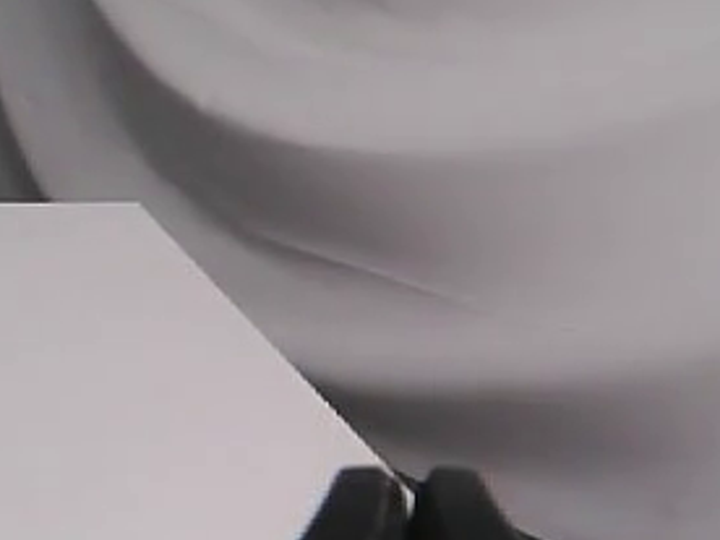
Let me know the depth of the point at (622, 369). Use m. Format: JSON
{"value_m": 1.011}

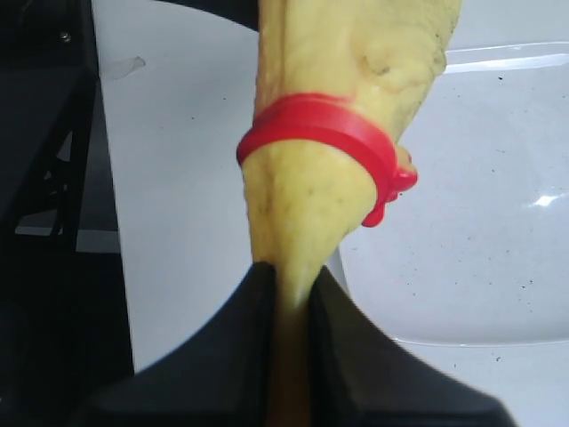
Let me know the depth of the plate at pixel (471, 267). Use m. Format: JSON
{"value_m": 0.317}

